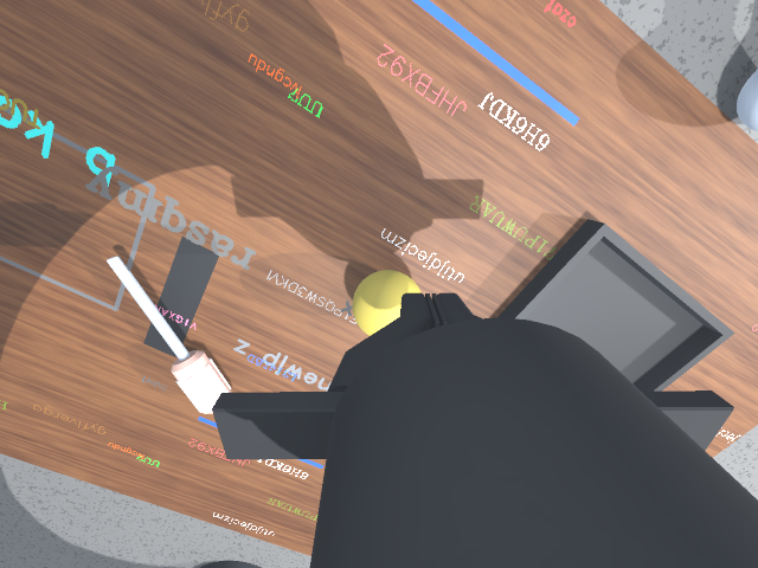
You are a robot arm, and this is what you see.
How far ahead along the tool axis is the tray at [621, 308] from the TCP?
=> 2.1 inches
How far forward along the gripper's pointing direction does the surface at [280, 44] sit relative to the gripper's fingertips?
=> 2.6 inches
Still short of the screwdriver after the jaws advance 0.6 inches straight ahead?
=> Yes
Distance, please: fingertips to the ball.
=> 1.2 inches
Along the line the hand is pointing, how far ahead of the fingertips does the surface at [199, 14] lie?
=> 2.7 inches
